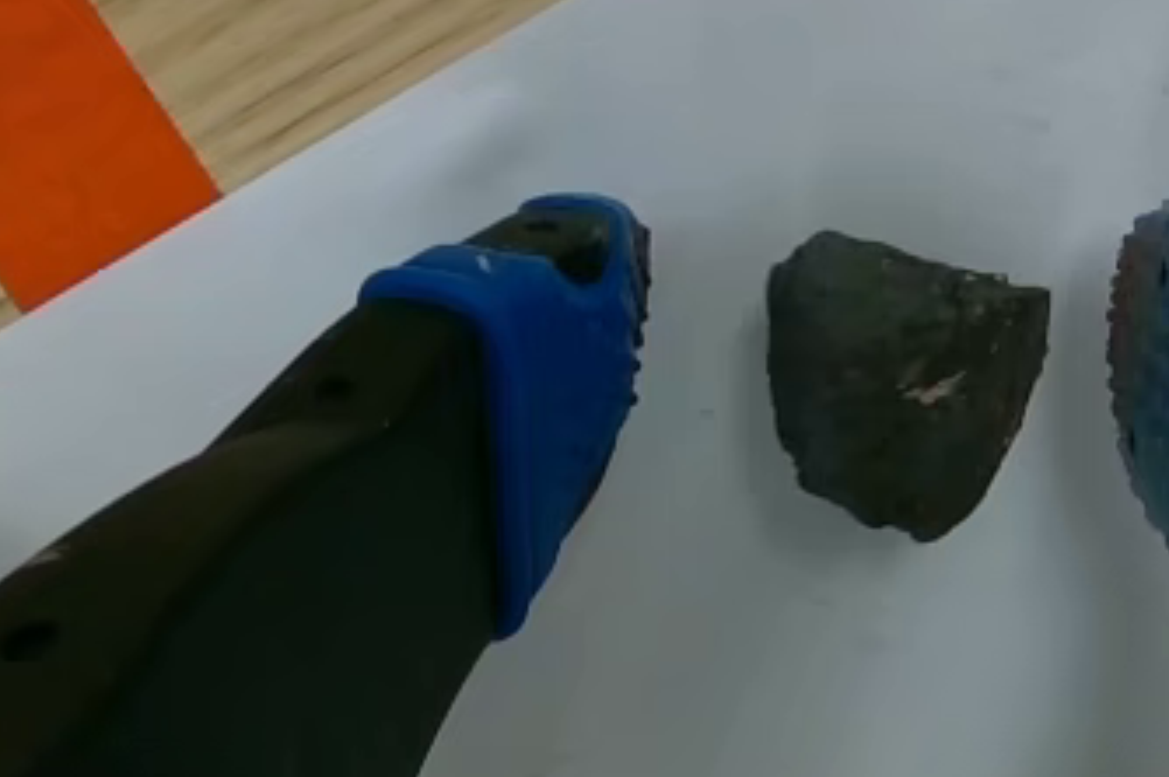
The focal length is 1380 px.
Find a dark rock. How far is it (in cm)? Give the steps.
Pixel: (904, 362)
Endpoints: (851, 513), (922, 260)
Apparent span = √((922 − 851)² + (513 − 260)²) = 263 px
Actual span ≈ 2.1 cm
Distance from the camera = focal length × actual span ÷ apparent span = 1380 × 2.1 ÷ 263 = 11.0 cm
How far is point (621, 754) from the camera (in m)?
0.133
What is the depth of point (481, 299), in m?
0.106
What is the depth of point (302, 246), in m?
0.118
